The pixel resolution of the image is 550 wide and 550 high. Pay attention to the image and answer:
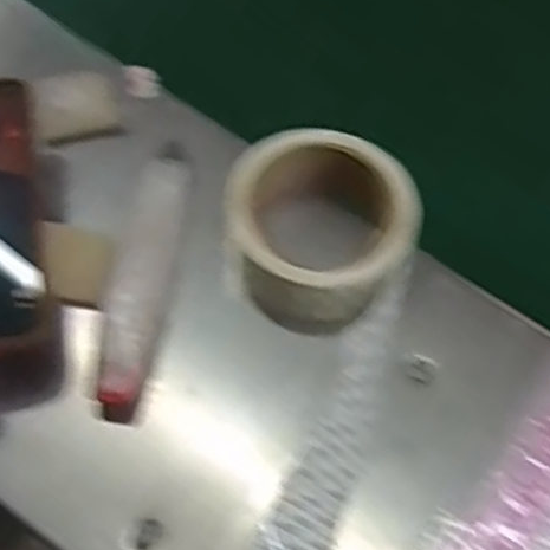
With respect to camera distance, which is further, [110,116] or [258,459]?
[110,116]

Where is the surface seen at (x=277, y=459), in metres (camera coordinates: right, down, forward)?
(0.001, 0.090, 0.407)

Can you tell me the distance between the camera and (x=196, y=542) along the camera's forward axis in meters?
0.391

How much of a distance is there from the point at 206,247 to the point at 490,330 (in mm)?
162

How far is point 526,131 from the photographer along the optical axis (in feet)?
2.908

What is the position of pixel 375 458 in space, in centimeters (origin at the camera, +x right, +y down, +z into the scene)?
(4.9, 8.9, 40.2)

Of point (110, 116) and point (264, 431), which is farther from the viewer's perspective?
point (110, 116)

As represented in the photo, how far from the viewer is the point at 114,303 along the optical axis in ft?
1.403

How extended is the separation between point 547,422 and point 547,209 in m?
0.545

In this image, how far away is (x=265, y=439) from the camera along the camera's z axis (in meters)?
0.411

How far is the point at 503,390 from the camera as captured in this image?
423 millimetres

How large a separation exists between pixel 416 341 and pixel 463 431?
5.6cm

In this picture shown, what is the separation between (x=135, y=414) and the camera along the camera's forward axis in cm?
43.0

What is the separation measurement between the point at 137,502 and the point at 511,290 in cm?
61.6

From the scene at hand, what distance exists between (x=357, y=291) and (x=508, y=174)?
53.5 cm

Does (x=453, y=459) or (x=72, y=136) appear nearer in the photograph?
(x=453, y=459)

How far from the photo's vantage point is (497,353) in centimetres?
43.4

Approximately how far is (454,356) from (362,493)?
9.0cm

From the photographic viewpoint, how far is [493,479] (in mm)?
387

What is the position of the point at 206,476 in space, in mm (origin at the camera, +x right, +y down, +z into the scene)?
(-33, 97, 402)

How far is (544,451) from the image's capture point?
0.391 meters
